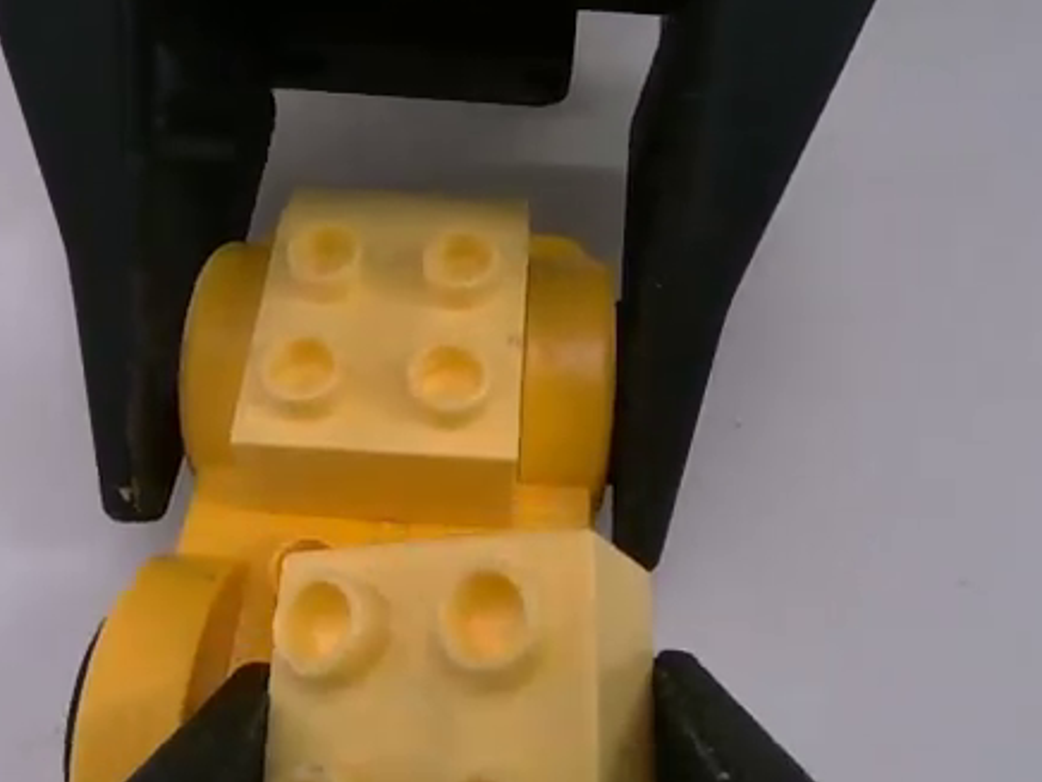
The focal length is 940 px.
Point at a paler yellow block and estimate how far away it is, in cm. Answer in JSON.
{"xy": [460, 766], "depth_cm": 7.8}
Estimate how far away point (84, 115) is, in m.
0.104
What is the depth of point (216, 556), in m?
0.106
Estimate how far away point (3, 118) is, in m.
0.184
